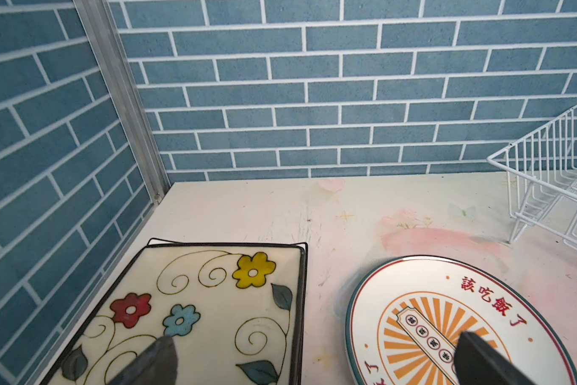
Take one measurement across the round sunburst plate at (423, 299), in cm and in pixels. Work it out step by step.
Real size ≈ 20.6 cm
Edges: (346, 333), (554, 333)
Size in pixels = 554 - 346 = 208 px
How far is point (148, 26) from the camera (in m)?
0.47
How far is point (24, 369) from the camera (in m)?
0.33
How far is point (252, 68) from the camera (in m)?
0.49
